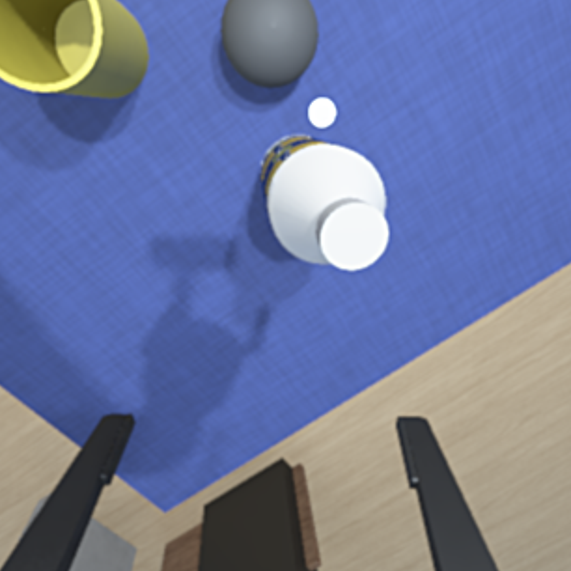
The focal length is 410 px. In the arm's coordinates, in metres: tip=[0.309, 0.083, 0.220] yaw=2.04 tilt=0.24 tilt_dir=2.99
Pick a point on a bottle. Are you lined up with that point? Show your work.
Bottle: at (314, 189)
Spot straight below the gripper: (248, 207)
Gap right in the image ≈ 0.032 m
Gap up in the image ≈ 0.041 m
Image right, in the arm's axes = (cos(yaw), sin(yaw)) = (cos(2.04), sin(2.04)) = (-0.452, 0.892)
Image up, in the arm's axes = (-sin(yaw), cos(yaw)) = (-0.892, -0.452)
Move = gap right · image right + gap up · image up = 0.032 · (-0.452, 0.892) + 0.041 · (-0.892, -0.452) = (-0.051, 0.010) m
Goal = tip + move = (0.309, 0.083) + (-0.051, 0.010) = (0.258, 0.093) m
Distance to move = √((-0.051)² + 0.010²) = 0.052 m
Lined up (within 0.02 m)? 0.052 ≥ 0.02, so no
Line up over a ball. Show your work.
Ball: at (269, 30)
Spot straight below the gripper: (248, 207)
Gap right in the image ≈ 0.017 m
Gap up in the image ≈ 0.122 m
Image right, in the arm's axes = (cos(yaw), sin(yaw)) = (cos(2.04), sin(2.04)) = (-0.452, 0.892)
Image up, in the arm's axes = (-sin(yaw), cos(yaw)) = (-0.892, -0.452)
Move = gap right · image right + gap up · image up = 0.017 · (-0.452, 0.892) + 0.122 · (-0.892, -0.452) = (-0.117, -0.040) m
Goal = tip + move = (0.309, 0.083) + (-0.117, -0.040) = (0.192, 0.043) m
Distance to move = √((-0.117)² + (-0.040)²) = 0.124 m
Lined up before the move (within 0.02 m)? 0.124 ≥ 0.02, so no
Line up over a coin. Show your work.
Coin: at (321, 112)
Spot straight below the gripper: (248, 207)
Gap right in the image ≈ 0.063 m
Gap up in the image ≈ 0.076 m
Image right, in the arm's axes = (cos(yaw), sin(yaw)) = (cos(2.04), sin(2.04)) = (-0.452, 0.892)
Image up, in the arm's axes = (-sin(yaw), cos(yaw)) = (-0.892, -0.452)
Move = gap right · image right + gap up · image up = 0.063 · (-0.452, 0.892) + 0.076 · (-0.892, -0.452) = (-0.096, 0.022) m
Goal = tip + move = (0.309, 0.083) + (-0.096, 0.022) = (0.213, 0.105) m
Distance to move = √((-0.096)² + 0.022²) = 0.098 m
Lined up before the move (within 0.02 m)? 0.098 ≥ 0.02, so no
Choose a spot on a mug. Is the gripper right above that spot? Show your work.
Mug: at (41, 17)
Spot straight below the gripper: (248, 207)
Gap right in the image ≈ -0.128 m
Gap up in the image ≈ 0.132 m
Image right, in the arm's axes = (cos(yaw), sin(yaw)) = (cos(2.04), sin(2.04)) = (-0.452, 0.892)
Image up, in the arm's axes = (-sin(yaw), cos(yaw)) = (-0.892, -0.452)
Move = gap right · image right + gap up · image up = -0.128 · (-0.452, 0.892) + 0.132 · (-0.892, -0.452) = (-0.060, -0.174) m
Goal = tip + move = (0.309, 0.083) + (-0.060, -0.174) = (0.249, -0.091) m
Distance to move = √((-0.060)² + (-0.174)²) = 0.184 m
Lined up (within 0.02 m)? 0.184 ≥ 0.02, so no
